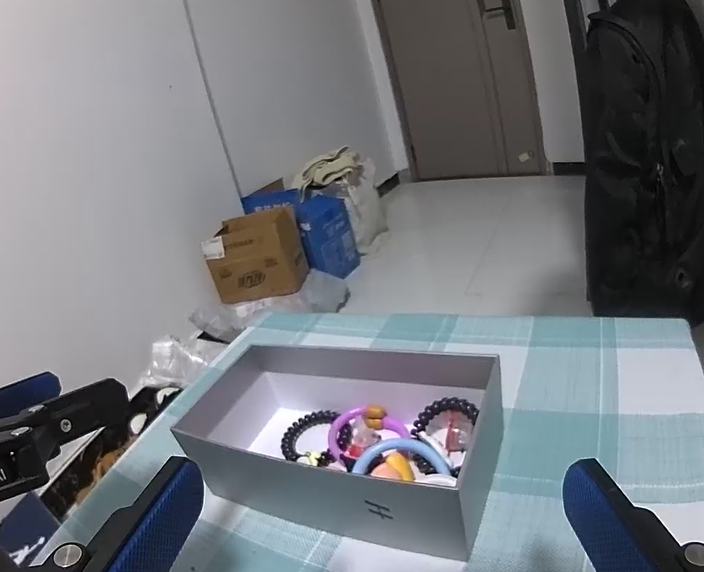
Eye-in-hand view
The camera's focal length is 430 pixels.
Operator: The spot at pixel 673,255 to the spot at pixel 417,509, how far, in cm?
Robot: Roughly 39.7 centimetres
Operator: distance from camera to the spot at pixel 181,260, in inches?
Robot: Roughly 49.8 inches
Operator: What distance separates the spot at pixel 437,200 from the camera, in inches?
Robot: Roughly 87.0 inches
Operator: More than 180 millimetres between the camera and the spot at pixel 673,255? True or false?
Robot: True
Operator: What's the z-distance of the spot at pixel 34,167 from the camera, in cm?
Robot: Roughly 83.3 centimetres
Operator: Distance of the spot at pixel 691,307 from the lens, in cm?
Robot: Roughly 38.5 centimetres
